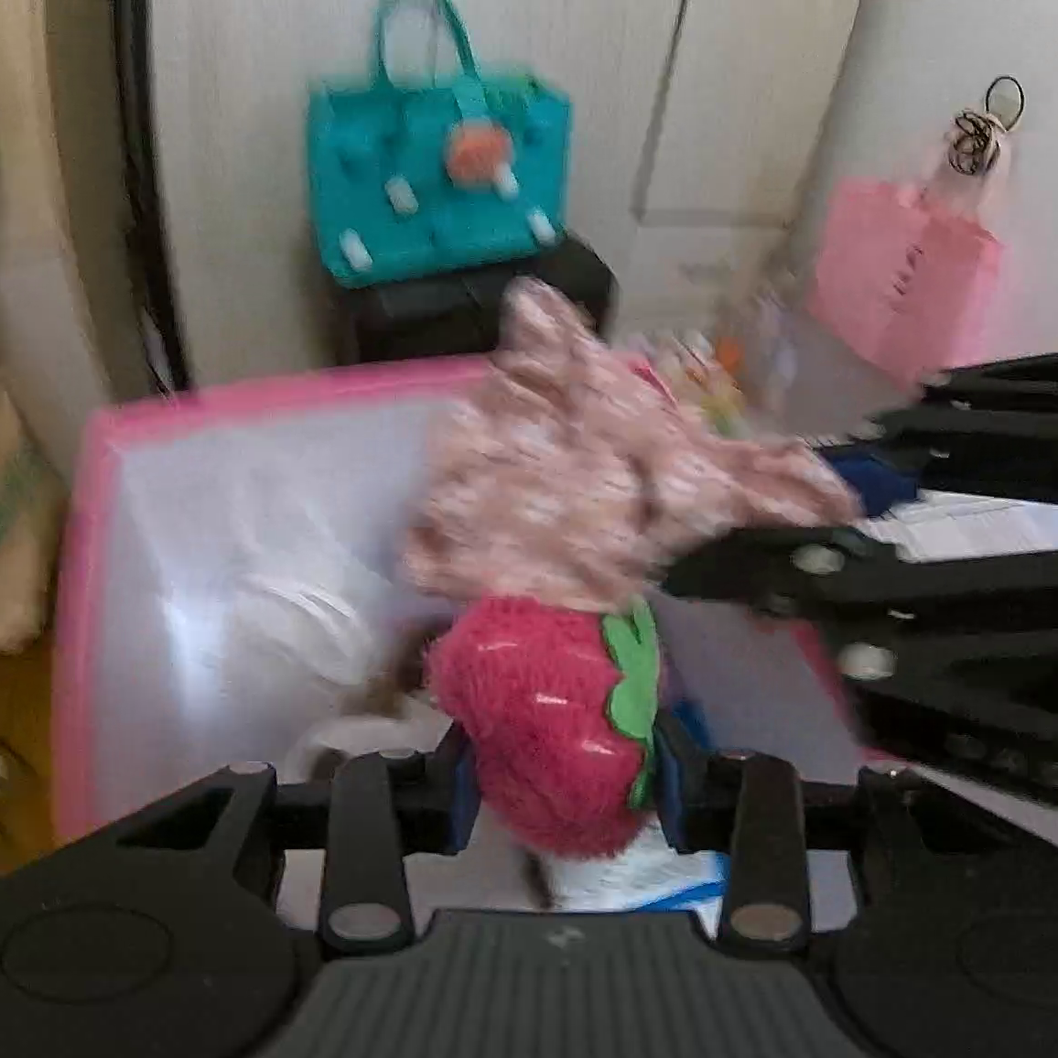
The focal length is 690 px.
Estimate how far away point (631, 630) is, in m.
0.148
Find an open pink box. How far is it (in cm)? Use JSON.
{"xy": [89, 513], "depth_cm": 19.0}
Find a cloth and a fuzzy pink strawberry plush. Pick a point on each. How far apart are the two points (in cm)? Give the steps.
Cloth: pixel (592, 495), depth ~ 14.9 cm
Fuzzy pink strawberry plush: pixel (546, 715), depth ~ 12.7 cm
Offset across the image ~ 4.5 cm
Depth offset = 14.9 - 12.7 = 2.2 cm
Straight-line distance = sqrt(offset across the image**2 + depth offset**2) = sqrt(4.5**2 + 2.2**2) = 5.0 cm
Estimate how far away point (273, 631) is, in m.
0.219
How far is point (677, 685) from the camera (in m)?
0.281
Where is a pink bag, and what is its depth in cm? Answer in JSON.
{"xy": [903, 275], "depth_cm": 86.5}
